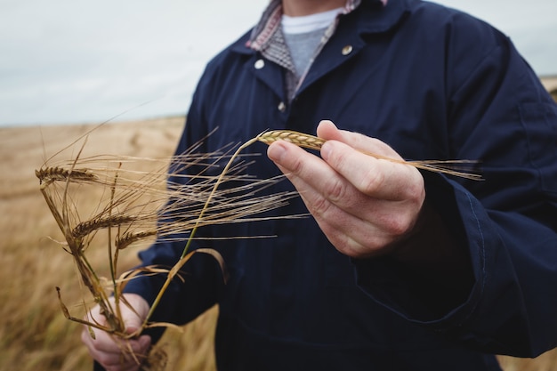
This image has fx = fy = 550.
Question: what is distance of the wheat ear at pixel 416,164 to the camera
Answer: Around 0.415 m

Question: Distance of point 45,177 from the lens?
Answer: Around 0.423 m

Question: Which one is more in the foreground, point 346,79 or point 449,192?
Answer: Point 449,192

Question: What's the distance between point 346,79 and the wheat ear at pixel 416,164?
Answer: Around 0.184 m

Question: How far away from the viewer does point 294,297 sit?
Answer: Around 0.583 m

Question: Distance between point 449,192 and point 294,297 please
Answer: Around 0.229 m

